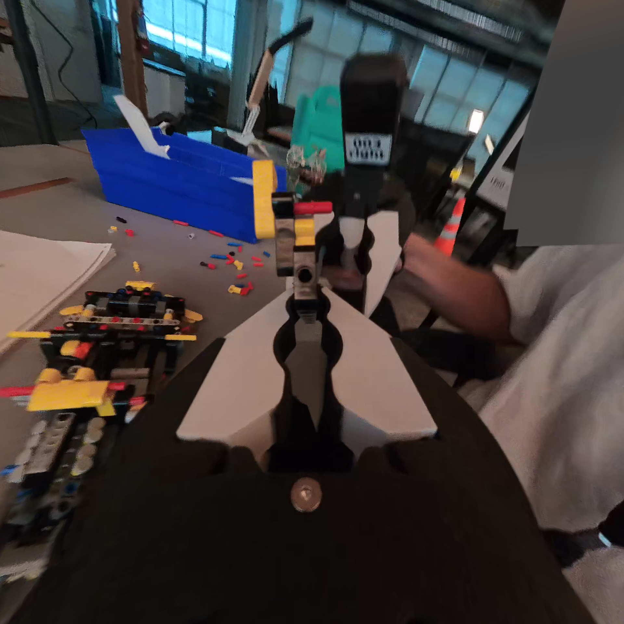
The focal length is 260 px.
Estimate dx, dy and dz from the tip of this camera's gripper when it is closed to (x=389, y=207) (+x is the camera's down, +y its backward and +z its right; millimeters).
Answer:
(-74, -69, 66)

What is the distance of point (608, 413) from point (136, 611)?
0.28m

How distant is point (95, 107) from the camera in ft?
13.04

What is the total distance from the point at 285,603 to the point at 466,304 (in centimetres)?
39.6

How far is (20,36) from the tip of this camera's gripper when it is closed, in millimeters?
810

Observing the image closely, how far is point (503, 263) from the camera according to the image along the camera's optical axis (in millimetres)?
3090

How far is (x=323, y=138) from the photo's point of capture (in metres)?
1.17

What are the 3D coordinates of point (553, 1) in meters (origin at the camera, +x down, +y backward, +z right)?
(-4.041, -3.407, 3.144)

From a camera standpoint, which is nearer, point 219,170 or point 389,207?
point 389,207

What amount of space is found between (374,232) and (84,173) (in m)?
0.63

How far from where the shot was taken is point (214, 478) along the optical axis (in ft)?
0.17

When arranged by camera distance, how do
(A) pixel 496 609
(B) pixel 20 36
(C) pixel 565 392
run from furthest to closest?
(B) pixel 20 36 > (C) pixel 565 392 > (A) pixel 496 609

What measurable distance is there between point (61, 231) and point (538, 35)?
643.9cm

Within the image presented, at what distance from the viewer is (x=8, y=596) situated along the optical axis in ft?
0.41

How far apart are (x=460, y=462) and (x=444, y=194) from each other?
531.1 centimetres

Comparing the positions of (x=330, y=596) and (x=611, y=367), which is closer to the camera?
(x=330, y=596)

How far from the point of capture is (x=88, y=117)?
351.8cm

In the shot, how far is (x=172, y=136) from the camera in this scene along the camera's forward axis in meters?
0.56

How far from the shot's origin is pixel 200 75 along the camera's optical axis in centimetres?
495.9

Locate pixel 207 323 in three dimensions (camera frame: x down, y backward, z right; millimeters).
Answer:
(13, -298, -119)

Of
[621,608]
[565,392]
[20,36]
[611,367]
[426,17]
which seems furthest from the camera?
[426,17]

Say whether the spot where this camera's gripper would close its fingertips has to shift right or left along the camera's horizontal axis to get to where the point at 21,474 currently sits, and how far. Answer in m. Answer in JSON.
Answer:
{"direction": "left", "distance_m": 0.147}

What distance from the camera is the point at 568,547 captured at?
0.568 feet

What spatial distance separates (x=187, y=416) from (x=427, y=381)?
6.8cm

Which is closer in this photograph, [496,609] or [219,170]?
[496,609]

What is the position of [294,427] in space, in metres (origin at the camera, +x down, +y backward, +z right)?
(0.102, -0.230, -0.015)

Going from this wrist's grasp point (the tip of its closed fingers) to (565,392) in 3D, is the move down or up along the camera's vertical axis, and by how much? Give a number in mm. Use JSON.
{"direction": "down", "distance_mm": 82}
